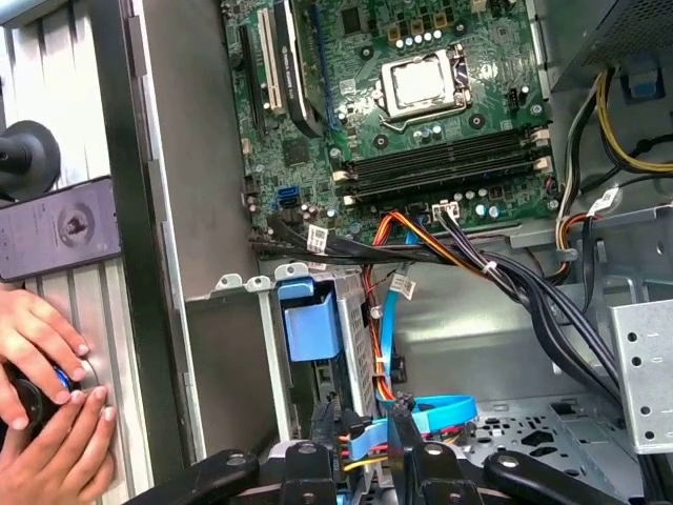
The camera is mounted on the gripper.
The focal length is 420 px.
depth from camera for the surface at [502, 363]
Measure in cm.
~33 cm

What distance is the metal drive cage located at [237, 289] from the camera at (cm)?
~22 cm

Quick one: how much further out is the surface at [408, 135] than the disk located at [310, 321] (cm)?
~13 cm

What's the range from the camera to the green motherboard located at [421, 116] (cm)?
~33 cm

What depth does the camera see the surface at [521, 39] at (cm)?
~31 cm

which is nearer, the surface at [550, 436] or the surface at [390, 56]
the surface at [550, 436]

